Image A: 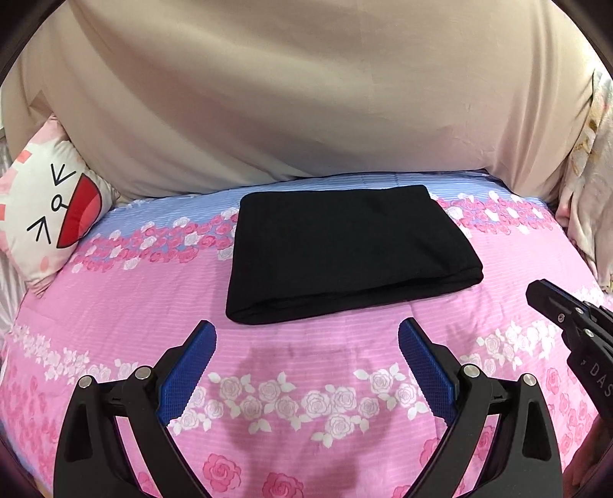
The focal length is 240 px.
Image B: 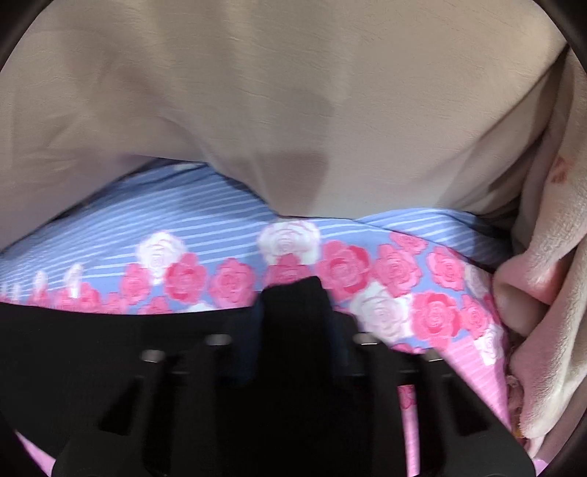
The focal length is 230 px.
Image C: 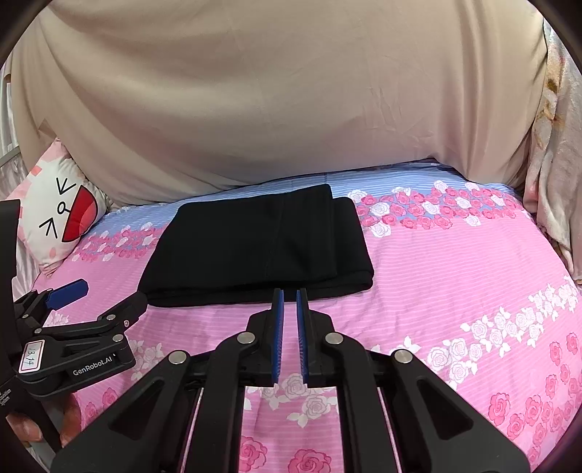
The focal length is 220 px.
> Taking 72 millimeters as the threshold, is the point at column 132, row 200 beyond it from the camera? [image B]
Yes
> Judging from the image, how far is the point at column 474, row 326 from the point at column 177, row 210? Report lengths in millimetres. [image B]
207 millimeters
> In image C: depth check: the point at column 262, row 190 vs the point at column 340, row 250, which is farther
The point at column 262, row 190
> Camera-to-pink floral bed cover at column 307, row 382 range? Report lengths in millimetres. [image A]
199 millimeters
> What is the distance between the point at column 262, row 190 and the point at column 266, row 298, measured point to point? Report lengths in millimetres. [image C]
283 millimeters
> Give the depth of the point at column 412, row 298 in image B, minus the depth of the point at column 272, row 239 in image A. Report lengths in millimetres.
-169 millimeters
